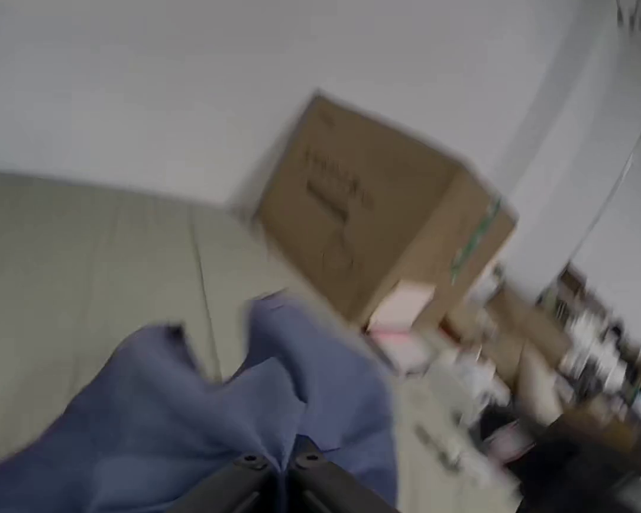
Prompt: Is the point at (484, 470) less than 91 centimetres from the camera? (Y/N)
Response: Y

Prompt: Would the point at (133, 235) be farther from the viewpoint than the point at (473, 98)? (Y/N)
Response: N

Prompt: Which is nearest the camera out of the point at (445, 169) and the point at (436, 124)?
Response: the point at (445, 169)

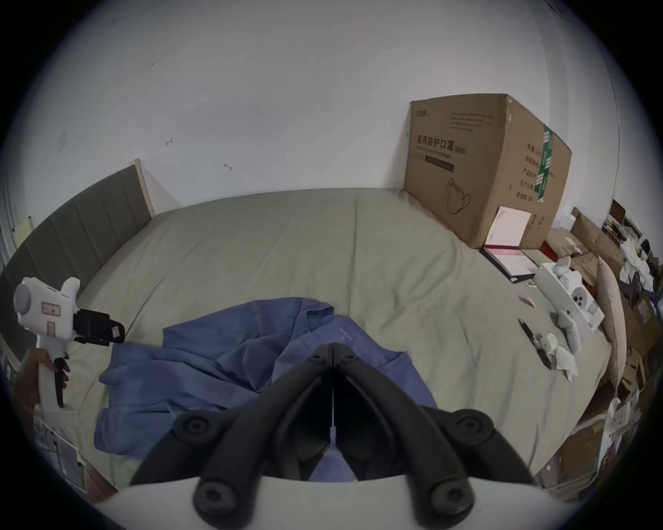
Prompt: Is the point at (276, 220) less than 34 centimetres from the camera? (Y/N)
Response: N

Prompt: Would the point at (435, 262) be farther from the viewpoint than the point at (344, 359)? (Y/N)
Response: Y

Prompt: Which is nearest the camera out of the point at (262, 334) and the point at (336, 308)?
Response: the point at (262, 334)

